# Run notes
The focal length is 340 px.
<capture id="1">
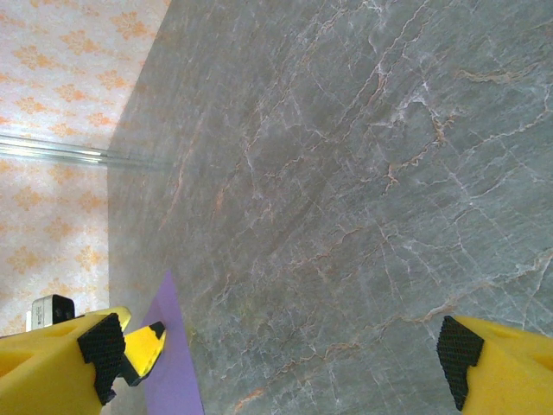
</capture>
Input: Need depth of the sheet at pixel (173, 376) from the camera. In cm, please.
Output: About 40.2cm.
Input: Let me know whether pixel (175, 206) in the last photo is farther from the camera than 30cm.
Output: Yes.
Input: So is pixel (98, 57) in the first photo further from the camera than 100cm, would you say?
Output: No.
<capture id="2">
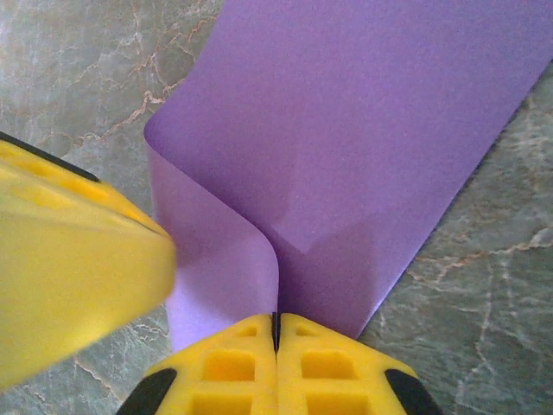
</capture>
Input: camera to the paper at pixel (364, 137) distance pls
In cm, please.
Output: About 8.3cm.
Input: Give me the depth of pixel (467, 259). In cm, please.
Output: About 7.1cm.
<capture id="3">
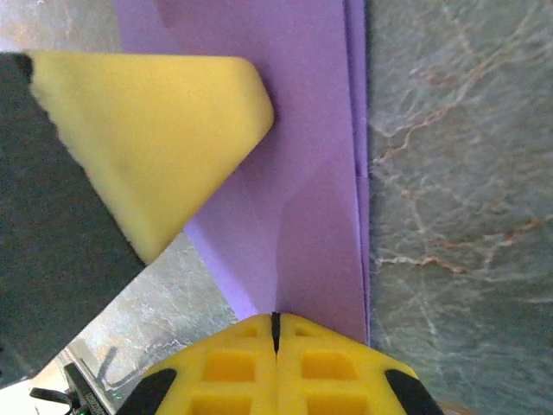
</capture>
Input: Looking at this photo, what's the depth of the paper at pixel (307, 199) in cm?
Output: About 7.5cm.
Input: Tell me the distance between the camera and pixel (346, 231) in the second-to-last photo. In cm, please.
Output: About 8.5cm.
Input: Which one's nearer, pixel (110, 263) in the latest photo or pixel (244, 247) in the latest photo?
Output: Pixel (110, 263) in the latest photo.
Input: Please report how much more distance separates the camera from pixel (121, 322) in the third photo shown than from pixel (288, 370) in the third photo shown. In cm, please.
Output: About 14.7cm.
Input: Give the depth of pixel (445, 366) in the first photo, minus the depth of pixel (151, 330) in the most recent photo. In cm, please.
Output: -8.2cm.
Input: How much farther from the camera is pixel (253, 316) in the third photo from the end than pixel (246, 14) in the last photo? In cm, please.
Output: 19.9cm.
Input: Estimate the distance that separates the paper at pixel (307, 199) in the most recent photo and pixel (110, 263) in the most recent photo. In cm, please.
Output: About 4.1cm.
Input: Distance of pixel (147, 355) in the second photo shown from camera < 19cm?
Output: Yes.
